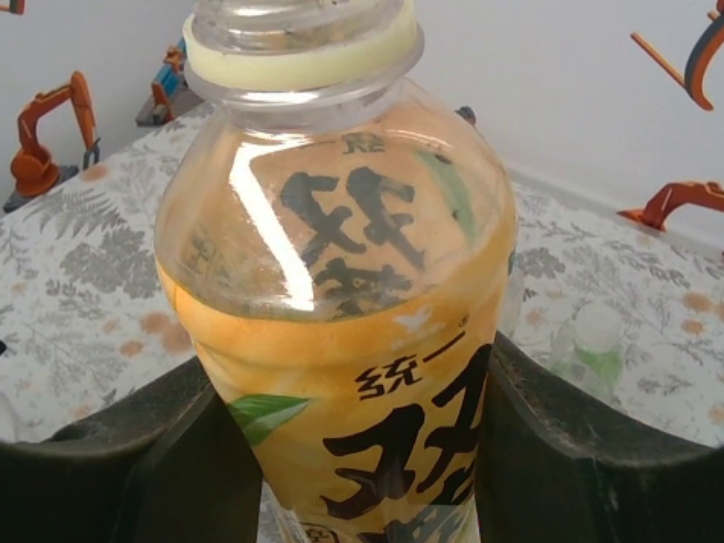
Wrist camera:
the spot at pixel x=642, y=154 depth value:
0.722 meters
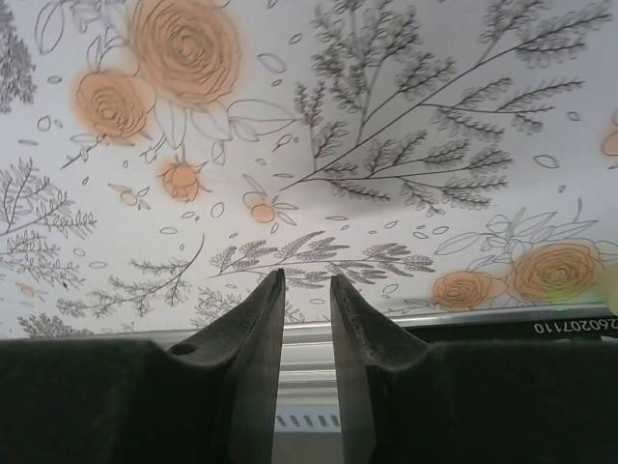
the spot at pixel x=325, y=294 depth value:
0.200 meters
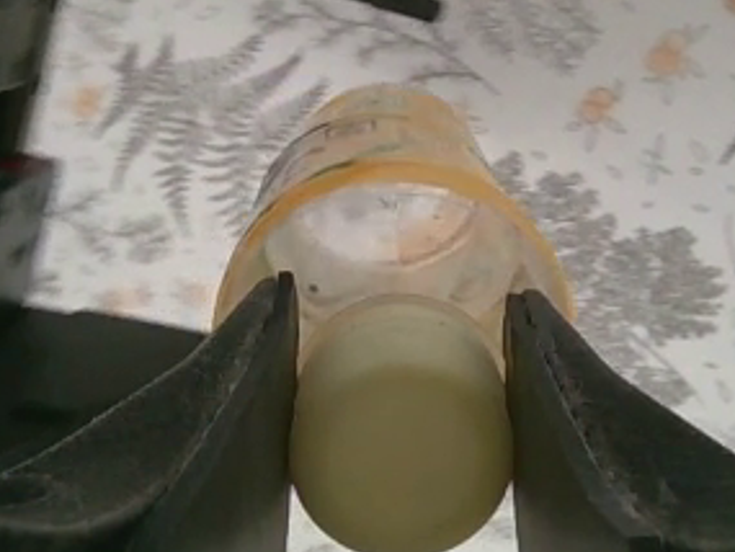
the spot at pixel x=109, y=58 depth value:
0.487 meters
